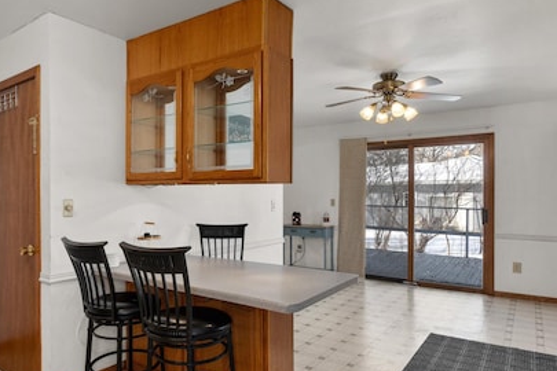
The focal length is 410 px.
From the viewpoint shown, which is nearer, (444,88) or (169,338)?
(169,338)

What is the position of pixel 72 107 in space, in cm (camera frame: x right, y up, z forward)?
(-137, 51, 259)

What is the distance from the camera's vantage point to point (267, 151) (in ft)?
7.61

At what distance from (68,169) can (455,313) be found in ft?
14.1

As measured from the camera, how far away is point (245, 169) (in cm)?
239

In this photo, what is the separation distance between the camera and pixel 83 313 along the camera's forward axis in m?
2.64

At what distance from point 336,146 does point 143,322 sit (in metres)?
5.23

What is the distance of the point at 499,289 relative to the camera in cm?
567

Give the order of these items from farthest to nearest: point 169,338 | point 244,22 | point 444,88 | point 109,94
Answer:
point 444,88 → point 109,94 → point 244,22 → point 169,338

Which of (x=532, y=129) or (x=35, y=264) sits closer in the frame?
(x=35, y=264)

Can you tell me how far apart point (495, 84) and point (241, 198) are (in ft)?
9.48

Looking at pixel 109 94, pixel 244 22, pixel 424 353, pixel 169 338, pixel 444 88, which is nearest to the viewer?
pixel 169 338

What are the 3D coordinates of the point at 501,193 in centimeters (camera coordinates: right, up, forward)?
(281, -11, 570)

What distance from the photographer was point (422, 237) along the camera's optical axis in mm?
6200

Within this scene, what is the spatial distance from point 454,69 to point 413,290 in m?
3.09

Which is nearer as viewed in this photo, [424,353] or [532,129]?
[424,353]

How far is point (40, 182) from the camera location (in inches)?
98.9

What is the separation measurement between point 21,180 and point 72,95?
27.8 inches

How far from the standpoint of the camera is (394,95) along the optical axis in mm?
4054

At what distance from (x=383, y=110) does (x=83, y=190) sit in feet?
9.12

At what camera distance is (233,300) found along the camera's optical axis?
2.02 meters

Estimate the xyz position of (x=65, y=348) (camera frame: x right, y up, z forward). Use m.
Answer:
(-1.39, -1.06, 2.50)

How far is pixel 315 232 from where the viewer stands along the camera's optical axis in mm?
6663
